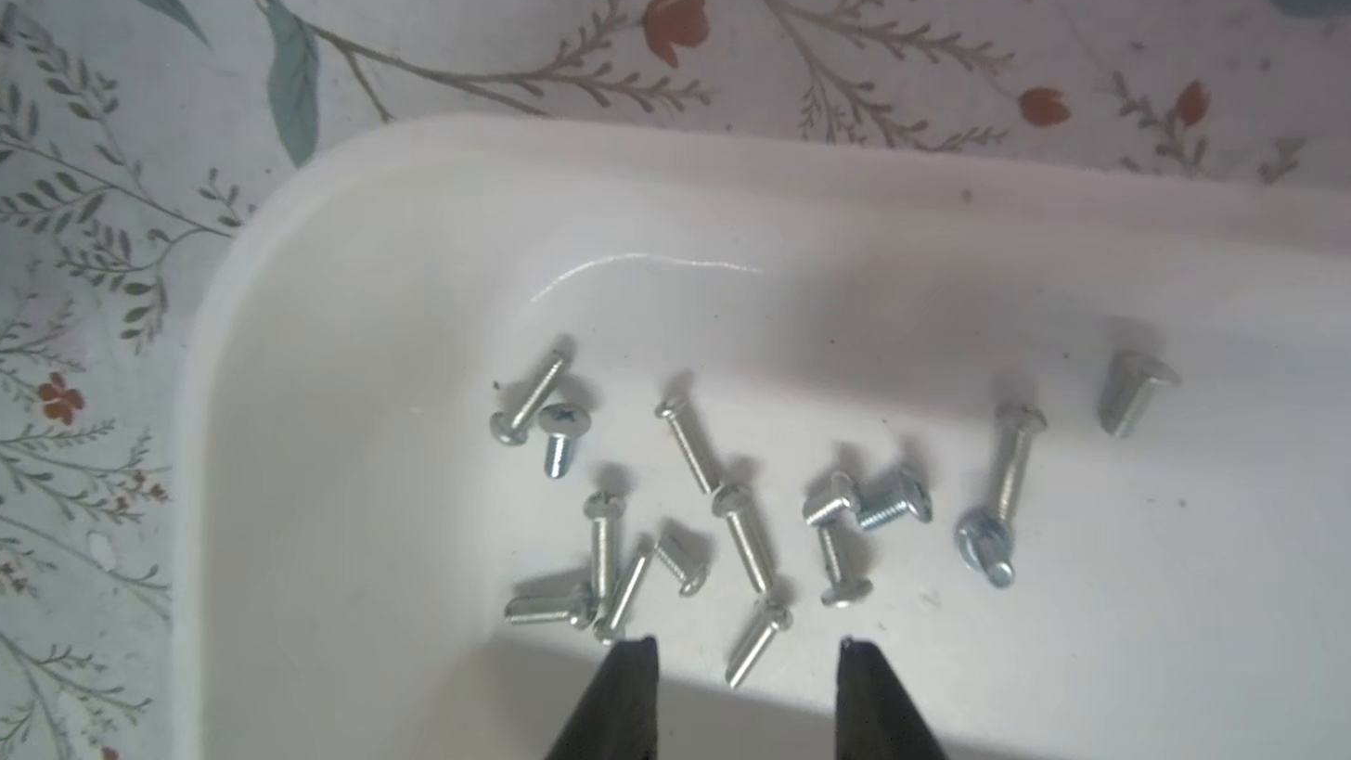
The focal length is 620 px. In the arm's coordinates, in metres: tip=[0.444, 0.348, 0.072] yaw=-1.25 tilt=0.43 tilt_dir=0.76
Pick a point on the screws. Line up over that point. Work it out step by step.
Screws: pixel (741, 532)
Where the gripper would land: (788, 538)
Gap right in the image ≈ -0.011 m
Gap up in the image ≈ 0.002 m
Image right, in the arm's axes = (cos(yaw), sin(yaw)) = (cos(-1.25), sin(-1.25)) = (0.315, -0.949)
Image up, in the arm's axes = (-sin(yaw), cos(yaw)) = (0.949, 0.315)
Move = gap right * image right + gap up * image up = -0.011 * (0.315, -0.949) + 0.002 * (0.949, 0.315) = (-0.002, 0.011) m
Goal = tip + move = (0.444, 0.348) + (-0.002, 0.011) = (0.442, 0.359) m
Distance to move = sqrt((-0.002)^2 + 0.011^2) = 0.011 m
Lined up to begin with (within 0.02 m)? 0.011 < 0.02, so yes
